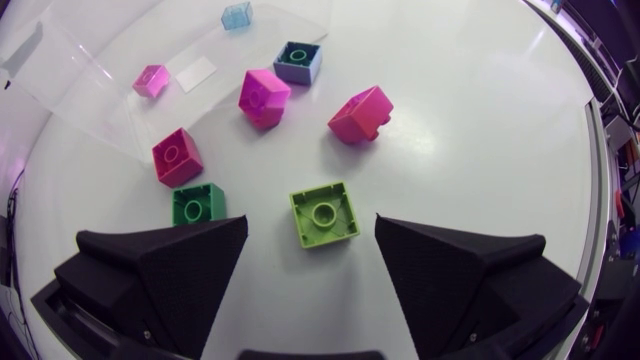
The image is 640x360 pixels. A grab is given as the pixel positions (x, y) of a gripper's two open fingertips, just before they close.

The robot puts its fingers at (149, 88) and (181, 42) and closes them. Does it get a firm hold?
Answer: No

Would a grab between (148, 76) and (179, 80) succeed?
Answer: Yes

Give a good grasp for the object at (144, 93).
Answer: [[143, 107], [169, 69]]

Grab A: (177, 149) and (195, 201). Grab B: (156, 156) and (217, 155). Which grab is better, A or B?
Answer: B

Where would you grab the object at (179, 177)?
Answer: [[157, 180], [209, 144]]

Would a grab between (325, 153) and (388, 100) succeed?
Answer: Yes

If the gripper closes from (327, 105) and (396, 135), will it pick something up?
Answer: Yes

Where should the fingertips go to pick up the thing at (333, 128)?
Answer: [[319, 153], [391, 98]]

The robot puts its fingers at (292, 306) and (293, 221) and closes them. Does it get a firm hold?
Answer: No

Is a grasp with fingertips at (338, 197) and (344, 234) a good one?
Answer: No

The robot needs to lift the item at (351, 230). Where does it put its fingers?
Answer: [[281, 230], [366, 207]]

